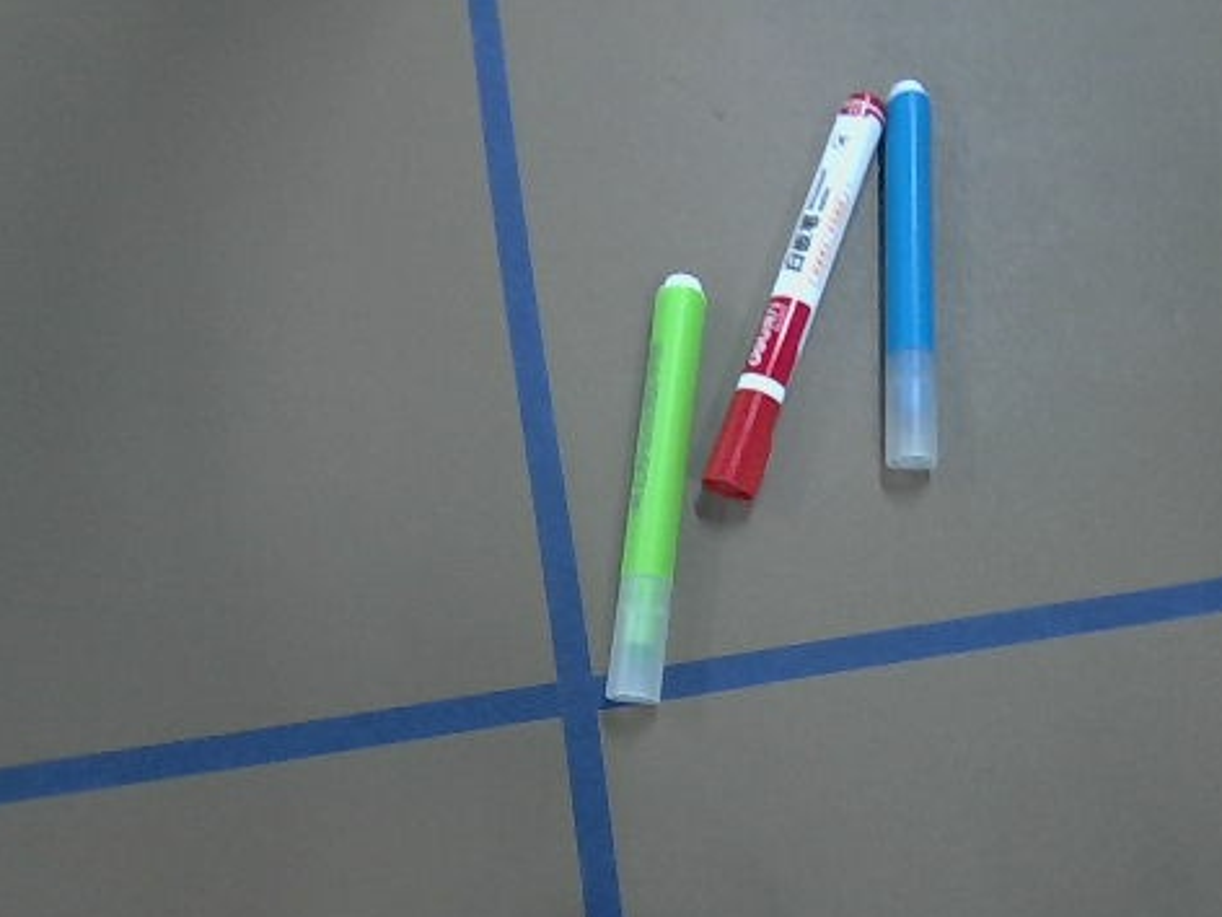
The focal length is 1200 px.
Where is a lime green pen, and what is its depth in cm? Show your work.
Location: (679, 306)
Edges: (632, 700), (682, 273)
Span in the image = sqrt((682 - 632)**2 + (700 - 273)**2) = 430 px
Real span ~ 13.2 cm
Distance = focal length * real span / span in the image = 1200 * 13.2 / 430 = 36.8 cm
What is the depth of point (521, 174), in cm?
39.5
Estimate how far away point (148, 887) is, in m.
0.33
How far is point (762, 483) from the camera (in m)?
0.36
